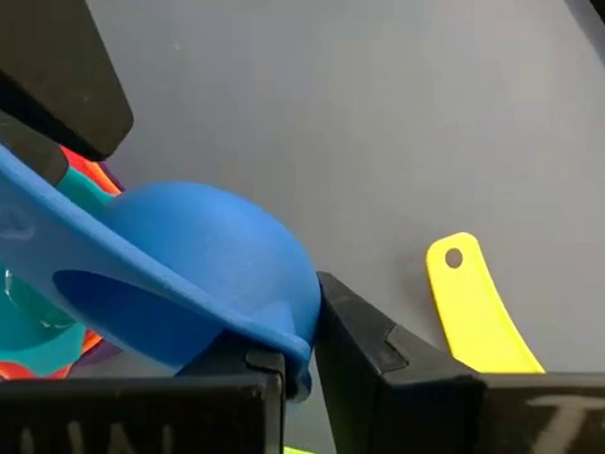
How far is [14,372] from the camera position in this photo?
4.93 inches

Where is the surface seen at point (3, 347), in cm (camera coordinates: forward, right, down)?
(13.3, -10.3, 4.2)

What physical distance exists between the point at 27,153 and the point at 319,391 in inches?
6.25

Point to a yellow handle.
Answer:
(474, 303)

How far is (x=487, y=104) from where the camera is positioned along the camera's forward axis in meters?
0.255

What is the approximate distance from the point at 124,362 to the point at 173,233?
142 mm

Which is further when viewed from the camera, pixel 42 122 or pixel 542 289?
pixel 542 289

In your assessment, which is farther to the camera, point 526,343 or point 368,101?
point 368,101

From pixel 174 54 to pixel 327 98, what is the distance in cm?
9.8

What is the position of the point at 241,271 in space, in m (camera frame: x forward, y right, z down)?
(0.072, -0.011, 0.008)

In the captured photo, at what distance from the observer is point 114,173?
0.217m

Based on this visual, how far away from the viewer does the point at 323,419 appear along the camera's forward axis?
0.618ft

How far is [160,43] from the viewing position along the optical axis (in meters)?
0.248

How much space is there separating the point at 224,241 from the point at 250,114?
0.178m

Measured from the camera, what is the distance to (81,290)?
85 mm

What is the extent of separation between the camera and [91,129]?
0.064 m

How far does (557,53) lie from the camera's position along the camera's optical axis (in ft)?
0.895

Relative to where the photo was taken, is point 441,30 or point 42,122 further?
point 441,30
